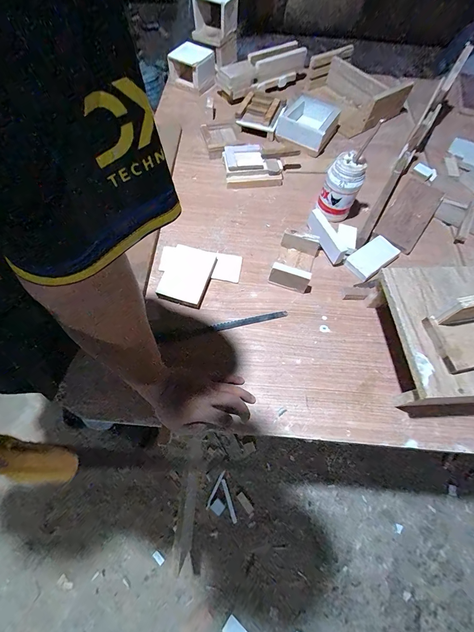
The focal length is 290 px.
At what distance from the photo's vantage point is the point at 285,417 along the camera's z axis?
0.488 metres

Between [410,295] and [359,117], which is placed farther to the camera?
[359,117]

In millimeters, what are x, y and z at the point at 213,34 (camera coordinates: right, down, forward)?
(-70, -837, 859)

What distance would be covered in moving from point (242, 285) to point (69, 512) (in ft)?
3.458

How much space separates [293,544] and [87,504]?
29.13 inches

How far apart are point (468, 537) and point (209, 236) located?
1365mm

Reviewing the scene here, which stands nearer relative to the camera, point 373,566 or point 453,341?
point 453,341

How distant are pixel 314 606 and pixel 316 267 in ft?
3.517

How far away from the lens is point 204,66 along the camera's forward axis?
884 millimetres

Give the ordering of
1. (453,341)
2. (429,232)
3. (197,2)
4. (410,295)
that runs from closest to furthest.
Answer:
(453,341), (410,295), (429,232), (197,2)

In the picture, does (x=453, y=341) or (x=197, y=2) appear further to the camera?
(x=197, y=2)

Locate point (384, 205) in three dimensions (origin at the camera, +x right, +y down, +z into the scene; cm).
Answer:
(32.9, -24.7, 64.7)

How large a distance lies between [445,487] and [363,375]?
0.962 meters

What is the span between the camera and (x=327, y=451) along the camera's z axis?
1111mm

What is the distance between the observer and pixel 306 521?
3.377 ft

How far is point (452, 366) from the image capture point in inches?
16.22

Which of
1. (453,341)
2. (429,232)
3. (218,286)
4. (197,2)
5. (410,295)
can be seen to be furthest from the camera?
(197,2)

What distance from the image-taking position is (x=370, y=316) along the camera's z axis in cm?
57.8

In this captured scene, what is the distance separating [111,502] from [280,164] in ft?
4.048

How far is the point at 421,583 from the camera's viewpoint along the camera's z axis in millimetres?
953

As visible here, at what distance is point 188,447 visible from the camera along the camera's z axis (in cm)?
111.4

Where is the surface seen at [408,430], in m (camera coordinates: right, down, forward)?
(0.285, 0.190, 0.482)

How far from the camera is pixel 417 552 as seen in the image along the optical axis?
39.09 inches
